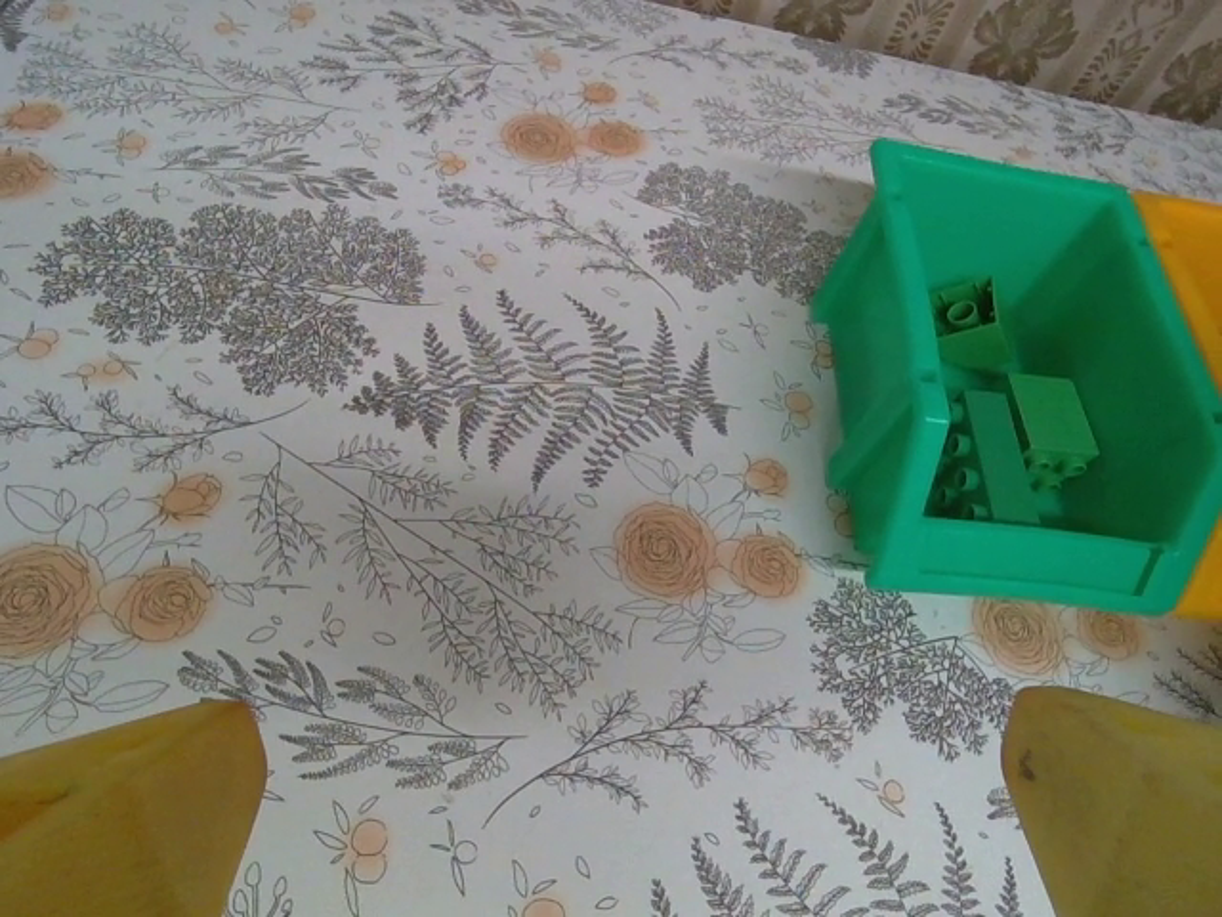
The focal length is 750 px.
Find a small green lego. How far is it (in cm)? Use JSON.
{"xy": [1054, 428], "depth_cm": 30.7}
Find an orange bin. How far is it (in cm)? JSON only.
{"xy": [1186, 228], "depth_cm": 33.1}
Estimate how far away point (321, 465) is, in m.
0.282
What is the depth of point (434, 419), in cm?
30.1
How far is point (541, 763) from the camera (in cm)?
24.4
